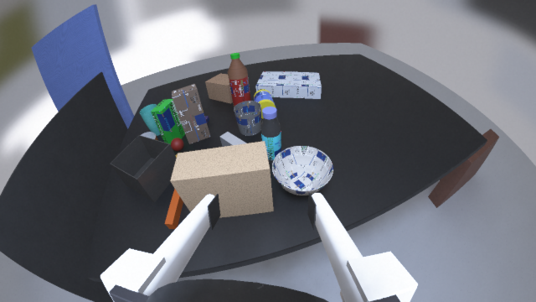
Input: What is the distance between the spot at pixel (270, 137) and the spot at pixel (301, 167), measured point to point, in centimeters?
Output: 9.8cm.
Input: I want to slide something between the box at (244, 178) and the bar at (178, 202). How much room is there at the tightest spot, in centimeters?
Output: 3.4cm.
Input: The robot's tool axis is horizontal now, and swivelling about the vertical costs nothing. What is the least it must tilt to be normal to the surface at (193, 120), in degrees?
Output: 0°.
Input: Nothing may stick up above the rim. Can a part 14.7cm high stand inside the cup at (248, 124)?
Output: No.
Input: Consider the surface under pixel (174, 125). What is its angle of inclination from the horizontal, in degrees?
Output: 90°.
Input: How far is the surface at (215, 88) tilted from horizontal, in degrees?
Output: 90°.
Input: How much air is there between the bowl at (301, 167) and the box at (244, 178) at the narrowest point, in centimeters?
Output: 0.8cm.
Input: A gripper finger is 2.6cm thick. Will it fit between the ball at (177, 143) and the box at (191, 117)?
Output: No.
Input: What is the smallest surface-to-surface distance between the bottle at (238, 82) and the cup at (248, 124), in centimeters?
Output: 8.2cm.
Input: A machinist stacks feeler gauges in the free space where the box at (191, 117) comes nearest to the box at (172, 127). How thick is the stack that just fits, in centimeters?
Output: 1.8cm.
